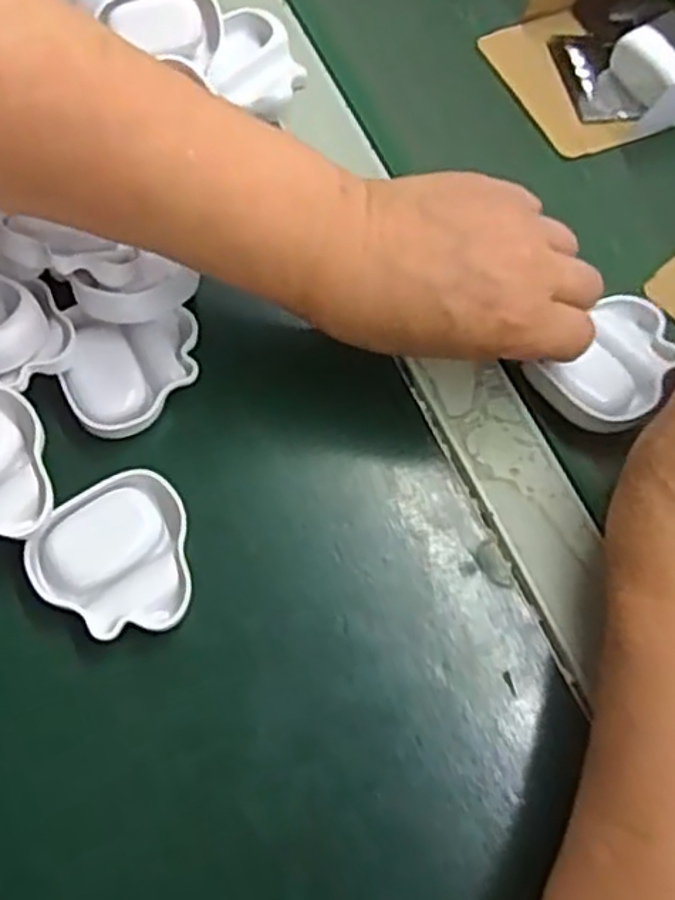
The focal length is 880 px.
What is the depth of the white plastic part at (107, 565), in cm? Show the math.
Opposite edges: (109, 477), (109, 641)
Real span ≈ 6.5 cm
Apparent span = 641 − 477 = 164 px
Distance = focal length × real span ÷ apparent span = 880 × 6.5 ÷ 164 = 34.9 cm
